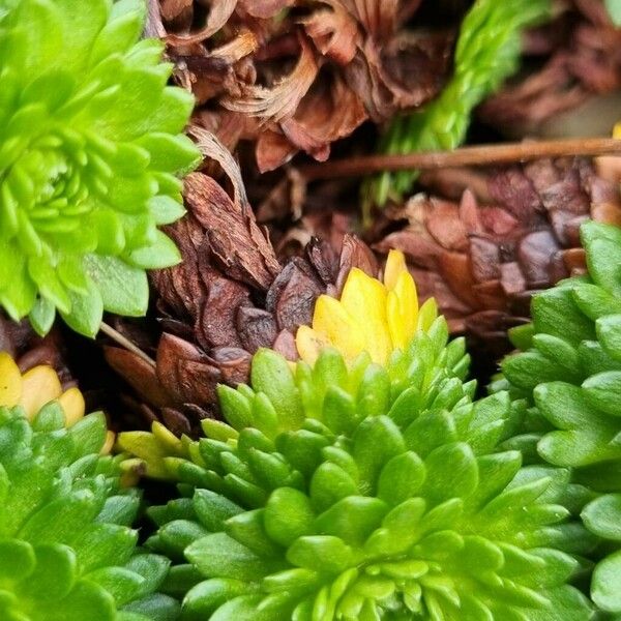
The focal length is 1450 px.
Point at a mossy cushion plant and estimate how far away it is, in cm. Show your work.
Location: (366, 485)
Edges: (118, 444), (594, 539)
Size in the image = sqrt((594 - 118)**2 + (539 - 444)**2) = 485 px
Real size ~ 2.1 cm
Depth = focal length * real size / size in the image = 1450 * 2.1 / 485 = 6.3 cm
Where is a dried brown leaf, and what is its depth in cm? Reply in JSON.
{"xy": [231, 233], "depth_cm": 6.8}
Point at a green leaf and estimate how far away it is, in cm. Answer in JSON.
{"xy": [227, 559], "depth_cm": 6.1}
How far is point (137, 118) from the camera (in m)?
0.06
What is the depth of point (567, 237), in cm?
7.2
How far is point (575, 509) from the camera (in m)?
0.07
